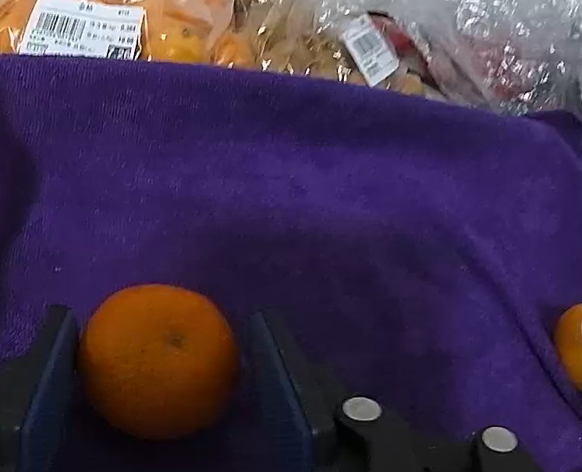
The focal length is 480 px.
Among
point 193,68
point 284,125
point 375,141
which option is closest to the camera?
point 193,68

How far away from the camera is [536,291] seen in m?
0.22

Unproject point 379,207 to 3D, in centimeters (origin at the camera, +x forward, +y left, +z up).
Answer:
(21.7, -4.1, 1.2)

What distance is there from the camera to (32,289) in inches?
5.30

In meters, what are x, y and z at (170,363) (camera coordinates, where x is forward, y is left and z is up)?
(0.105, 0.026, -0.030)

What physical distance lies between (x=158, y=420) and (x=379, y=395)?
81mm

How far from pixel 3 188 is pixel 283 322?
0.10 m

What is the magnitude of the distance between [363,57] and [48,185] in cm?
17.9

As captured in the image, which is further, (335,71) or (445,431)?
(335,71)

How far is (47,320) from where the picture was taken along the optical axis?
0.330 ft

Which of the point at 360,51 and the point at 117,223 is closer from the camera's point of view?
the point at 117,223

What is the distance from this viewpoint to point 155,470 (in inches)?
4.55

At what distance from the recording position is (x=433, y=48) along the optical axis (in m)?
0.27

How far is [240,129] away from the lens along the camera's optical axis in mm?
200

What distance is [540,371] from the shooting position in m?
0.19

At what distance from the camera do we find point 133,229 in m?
0.16

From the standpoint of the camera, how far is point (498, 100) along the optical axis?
301mm

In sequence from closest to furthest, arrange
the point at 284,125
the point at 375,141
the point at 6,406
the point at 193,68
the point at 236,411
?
the point at 6,406 < the point at 236,411 < the point at 193,68 < the point at 284,125 < the point at 375,141

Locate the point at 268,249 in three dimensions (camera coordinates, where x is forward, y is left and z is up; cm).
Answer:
(18.0, 0.8, -0.5)

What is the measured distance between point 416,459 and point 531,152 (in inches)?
9.69

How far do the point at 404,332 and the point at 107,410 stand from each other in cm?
11.3

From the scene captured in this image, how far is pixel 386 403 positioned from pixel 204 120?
5.12 inches

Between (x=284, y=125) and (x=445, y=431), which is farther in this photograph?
(x=284, y=125)
